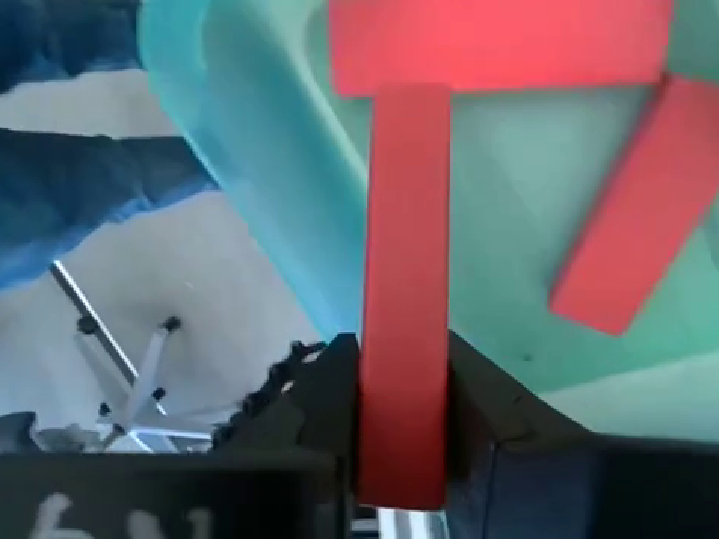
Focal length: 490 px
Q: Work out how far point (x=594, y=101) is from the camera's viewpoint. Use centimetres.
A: Looks like 14.8 cm.
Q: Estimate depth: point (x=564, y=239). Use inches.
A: The camera is 6.6 in from point (x=564, y=239).
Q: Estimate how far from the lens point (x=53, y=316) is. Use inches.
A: It's about 62.9 in away.
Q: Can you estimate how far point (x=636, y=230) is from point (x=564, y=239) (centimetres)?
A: Roughly 2.5 cm in a straight line.
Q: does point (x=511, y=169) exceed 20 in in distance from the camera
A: No
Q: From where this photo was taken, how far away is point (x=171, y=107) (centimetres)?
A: I'd say 11.8 cm.
